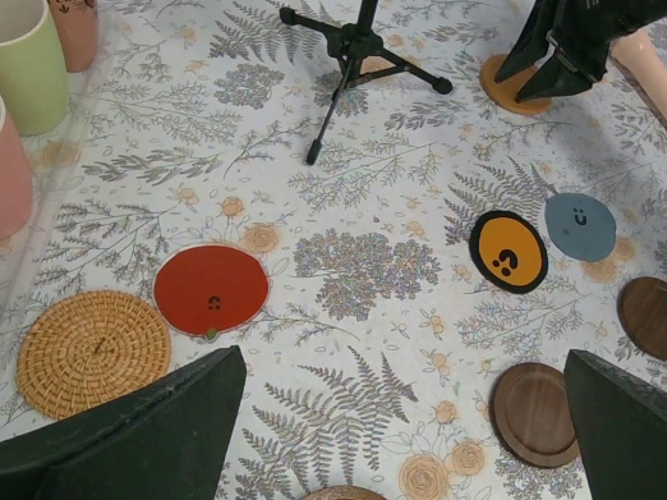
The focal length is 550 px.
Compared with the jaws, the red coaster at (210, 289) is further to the left in the image.
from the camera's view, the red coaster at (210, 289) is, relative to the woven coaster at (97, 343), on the right.
